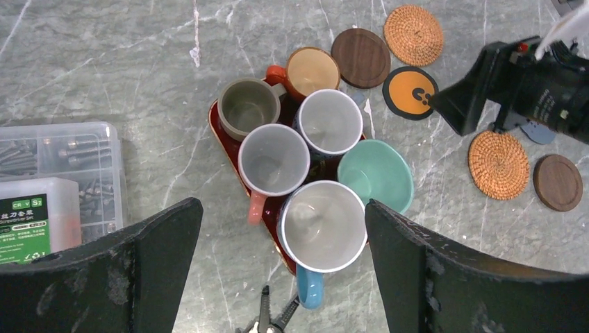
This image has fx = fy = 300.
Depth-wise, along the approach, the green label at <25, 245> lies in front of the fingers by 0.7 inches.
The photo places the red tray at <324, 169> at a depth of 15.2 inches.
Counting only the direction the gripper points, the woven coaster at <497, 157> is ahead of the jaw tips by 8.6 inches.
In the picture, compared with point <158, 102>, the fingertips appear lower.
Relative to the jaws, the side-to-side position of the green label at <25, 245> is 8.1 inches to the left.
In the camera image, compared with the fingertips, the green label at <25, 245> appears lower.
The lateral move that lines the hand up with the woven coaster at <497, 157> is 12.3 inches to the right.
